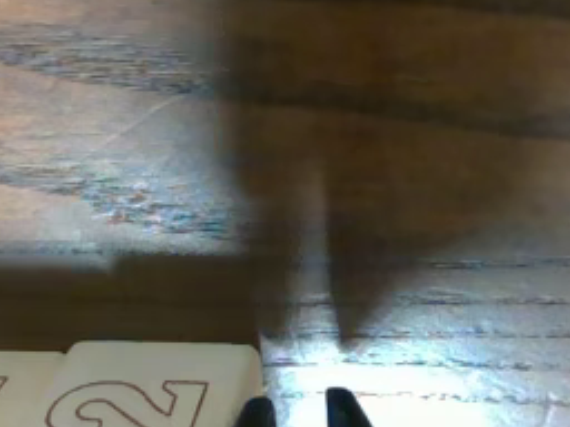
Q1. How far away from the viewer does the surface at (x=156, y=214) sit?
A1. 10.3 cm

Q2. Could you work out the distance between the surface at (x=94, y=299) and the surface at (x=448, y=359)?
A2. 5.3 cm

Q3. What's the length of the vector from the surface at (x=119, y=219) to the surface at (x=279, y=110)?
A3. 2.9 cm

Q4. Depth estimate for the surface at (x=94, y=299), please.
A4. 11.0 cm

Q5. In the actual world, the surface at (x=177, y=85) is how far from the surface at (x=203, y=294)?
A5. 3.1 cm

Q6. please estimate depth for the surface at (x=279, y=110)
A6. 9.5 cm

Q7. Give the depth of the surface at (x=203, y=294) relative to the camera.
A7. 10.7 cm

